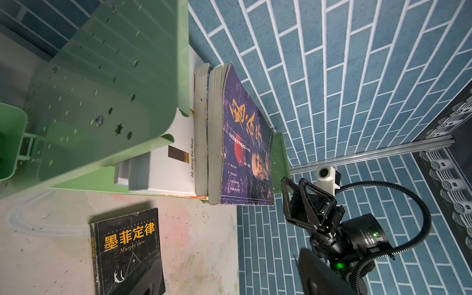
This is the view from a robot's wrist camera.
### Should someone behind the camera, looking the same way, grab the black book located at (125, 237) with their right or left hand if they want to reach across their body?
right

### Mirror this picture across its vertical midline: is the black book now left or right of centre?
right

